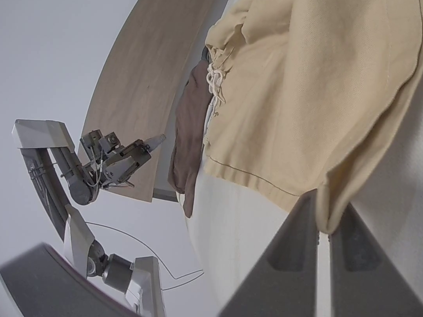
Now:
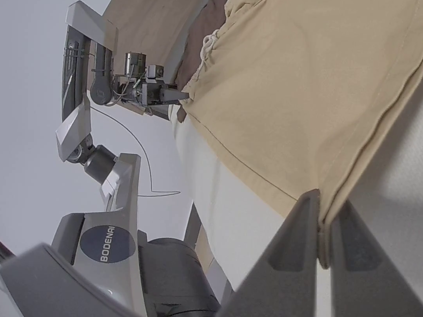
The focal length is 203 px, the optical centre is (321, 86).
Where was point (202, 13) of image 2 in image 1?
[185, 93]
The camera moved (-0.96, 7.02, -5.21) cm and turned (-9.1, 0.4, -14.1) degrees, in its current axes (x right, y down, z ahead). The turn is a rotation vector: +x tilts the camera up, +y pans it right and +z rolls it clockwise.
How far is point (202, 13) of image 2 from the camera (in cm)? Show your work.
Same point in image 1: (185, 93)
Lens distortion: too large to triangulate
Estimated depth ≈ 57.2 cm
